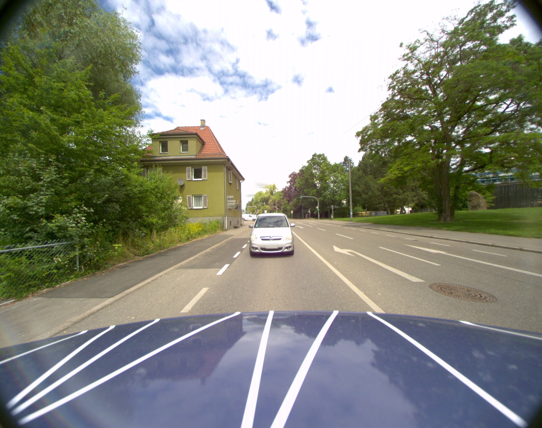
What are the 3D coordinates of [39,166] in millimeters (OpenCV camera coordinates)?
(-5443, -1166, 4447)

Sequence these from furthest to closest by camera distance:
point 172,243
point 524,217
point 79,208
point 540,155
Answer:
point 524,217 > point 540,155 > point 172,243 > point 79,208

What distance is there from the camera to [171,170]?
18.4 meters

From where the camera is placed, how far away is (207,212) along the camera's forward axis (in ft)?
60.3

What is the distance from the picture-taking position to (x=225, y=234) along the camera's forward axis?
16115mm

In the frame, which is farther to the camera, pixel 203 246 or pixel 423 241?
pixel 423 241

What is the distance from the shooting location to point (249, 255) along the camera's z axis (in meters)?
6.91

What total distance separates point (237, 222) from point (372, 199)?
32.6m

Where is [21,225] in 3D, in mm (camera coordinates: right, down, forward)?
(-6025, 217, 4569)

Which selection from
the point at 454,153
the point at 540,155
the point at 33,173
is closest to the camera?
the point at 33,173

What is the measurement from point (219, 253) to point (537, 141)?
57.6 ft

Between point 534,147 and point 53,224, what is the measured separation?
65.3 feet

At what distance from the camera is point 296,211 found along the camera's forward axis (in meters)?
70.3

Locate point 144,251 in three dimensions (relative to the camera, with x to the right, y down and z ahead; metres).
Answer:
(-5.27, 1.47, 7.86)

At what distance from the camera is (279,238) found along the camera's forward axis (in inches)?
254

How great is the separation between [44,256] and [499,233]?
782 inches

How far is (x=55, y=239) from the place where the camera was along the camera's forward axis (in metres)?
4.36

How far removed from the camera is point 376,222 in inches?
1014

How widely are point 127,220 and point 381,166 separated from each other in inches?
1879

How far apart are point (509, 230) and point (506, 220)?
6.91m

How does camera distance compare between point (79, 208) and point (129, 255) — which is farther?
point (129, 255)

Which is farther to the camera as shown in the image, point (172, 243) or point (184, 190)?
point (184, 190)

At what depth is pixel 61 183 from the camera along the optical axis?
520 centimetres
